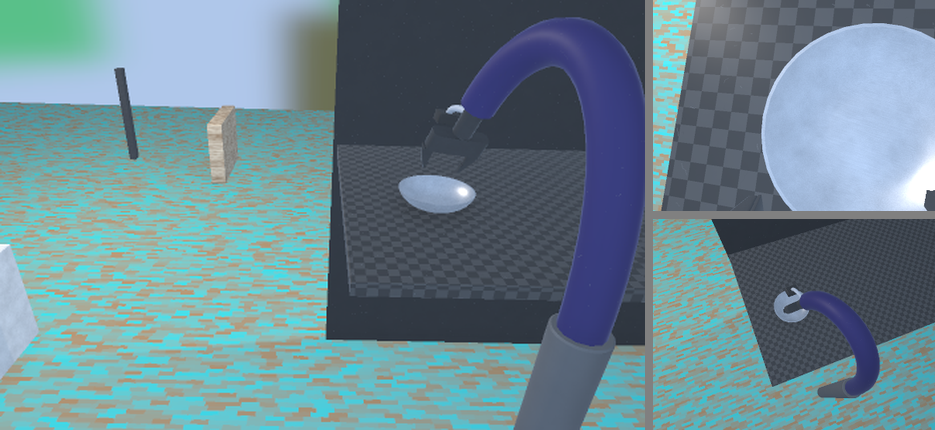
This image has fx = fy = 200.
Prompt: What's the depth of the surface at (768, 210) in this frame?
Response: 0.204 m

Prompt: Where along the depth axis is the surface at (802, 127), counting from the camera?
Response: 0.198 m

Prompt: In this image, is the bowl at (875, 133) over 0.44 m away from the camera?
Response: No

Prompt: What's the distance to the surface at (912, 154) from the camera position?
Response: 0.167 m

Prompt: Estimate the distance that separates the surface at (912, 154) and the bowl at (875, 133).
Response: 0.040 m

Prompt: Tell me the distance from the viewpoint to the surface at (769, 151).
Response: 0.175 m

Prompt: Estimate the camera's range to the surface at (660, 172).
Response: 1.365 m

Prompt: Which lies at a shorter distance from the camera: the surface at (655, 95) or the surface at (706, 188)?
Response: The surface at (706, 188)

